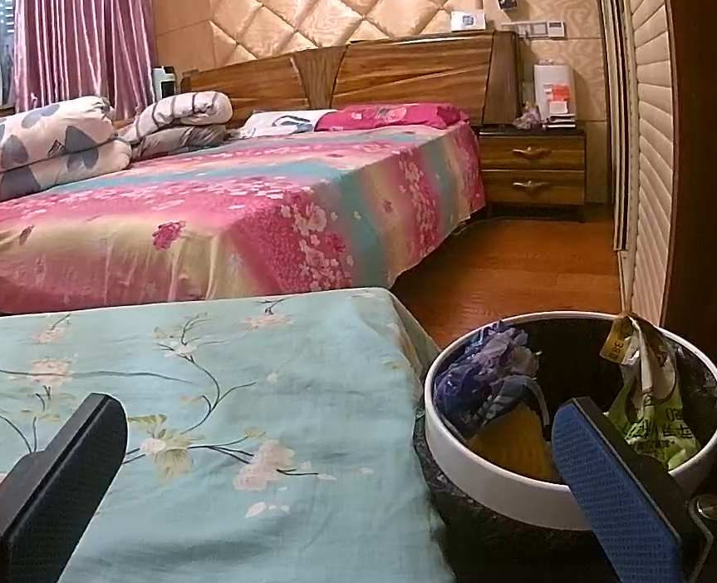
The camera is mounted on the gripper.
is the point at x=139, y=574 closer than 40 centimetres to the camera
yes
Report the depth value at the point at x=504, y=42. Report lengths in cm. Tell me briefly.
From the viewpoint of this photo, the point at x=504, y=42 is 218.0 centimetres away.
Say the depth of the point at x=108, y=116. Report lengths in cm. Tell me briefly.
The distance between the lens and the point at x=108, y=116 is 167.7 centimetres.
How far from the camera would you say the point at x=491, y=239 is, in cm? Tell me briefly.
In this image, the depth of the point at x=491, y=239 is roughly 211.3 centimetres.
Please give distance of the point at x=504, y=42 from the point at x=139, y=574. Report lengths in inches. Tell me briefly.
Straight-line distance, the point at x=504, y=42 to the point at x=139, y=574: 98.6 inches.
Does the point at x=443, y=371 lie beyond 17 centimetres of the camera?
yes
